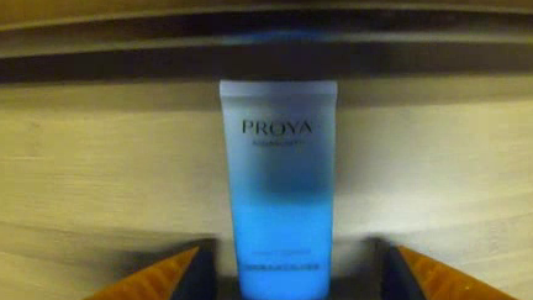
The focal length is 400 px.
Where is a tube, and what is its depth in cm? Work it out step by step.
Location: (279, 195)
Edge pixels: (233, 221), (333, 221)
Size in the image = 333 − 233 = 100 px
Actual size ≈ 3.5 cm
Distance = focal length × actual size ÷ size in the image = 400 × 3.5 ÷ 100 = 14.0 cm
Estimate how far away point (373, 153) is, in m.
0.169
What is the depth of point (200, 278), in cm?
13.4
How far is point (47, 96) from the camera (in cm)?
17.3
